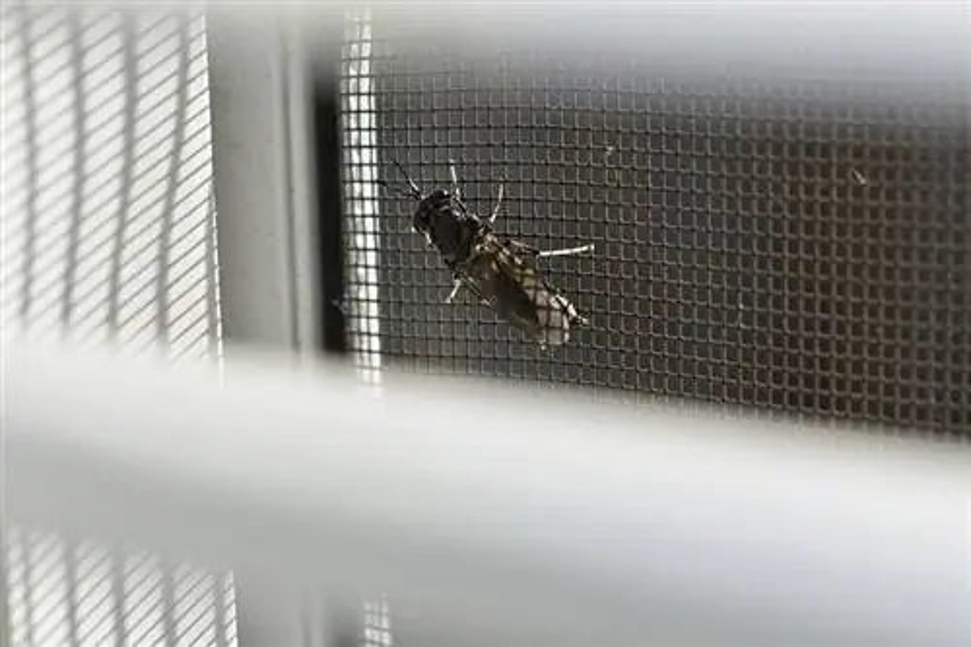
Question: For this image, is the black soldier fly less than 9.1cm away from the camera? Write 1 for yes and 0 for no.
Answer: 0

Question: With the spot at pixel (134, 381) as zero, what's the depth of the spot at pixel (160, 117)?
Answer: 6.0cm

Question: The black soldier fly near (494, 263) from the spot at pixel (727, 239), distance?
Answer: 2.8cm

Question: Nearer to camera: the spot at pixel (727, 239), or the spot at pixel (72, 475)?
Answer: the spot at pixel (72, 475)

